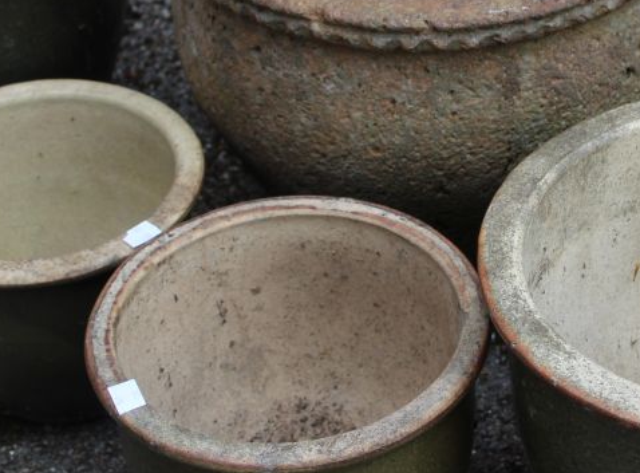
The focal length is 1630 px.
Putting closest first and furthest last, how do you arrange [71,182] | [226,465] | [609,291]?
1. [226,465]
2. [609,291]
3. [71,182]

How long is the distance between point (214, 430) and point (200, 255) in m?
0.39

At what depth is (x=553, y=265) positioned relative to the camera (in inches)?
116

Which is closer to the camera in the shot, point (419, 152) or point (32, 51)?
point (419, 152)

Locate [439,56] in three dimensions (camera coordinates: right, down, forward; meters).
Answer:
(0.22, -0.32, 2.93)

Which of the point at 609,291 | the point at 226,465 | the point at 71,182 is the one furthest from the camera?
the point at 71,182

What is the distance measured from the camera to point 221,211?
10.2ft

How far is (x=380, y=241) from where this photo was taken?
306 cm

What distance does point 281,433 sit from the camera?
3309 millimetres

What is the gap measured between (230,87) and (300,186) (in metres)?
0.25

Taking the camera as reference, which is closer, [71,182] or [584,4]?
[584,4]

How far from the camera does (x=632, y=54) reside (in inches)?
120

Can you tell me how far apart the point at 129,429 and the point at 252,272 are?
550 mm

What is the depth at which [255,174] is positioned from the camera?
136 inches

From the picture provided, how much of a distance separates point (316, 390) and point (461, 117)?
2.23 feet

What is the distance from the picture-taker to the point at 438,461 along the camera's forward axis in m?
2.78

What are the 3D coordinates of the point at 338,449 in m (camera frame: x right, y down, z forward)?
(0.03, 0.34, 2.63)

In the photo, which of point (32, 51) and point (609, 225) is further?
point (32, 51)

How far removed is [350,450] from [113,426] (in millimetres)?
1006

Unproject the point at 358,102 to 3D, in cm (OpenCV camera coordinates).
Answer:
(7, -25, 302)

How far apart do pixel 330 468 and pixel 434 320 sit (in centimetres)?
51

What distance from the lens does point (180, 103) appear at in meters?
4.26

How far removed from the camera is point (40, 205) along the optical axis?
12.1 ft
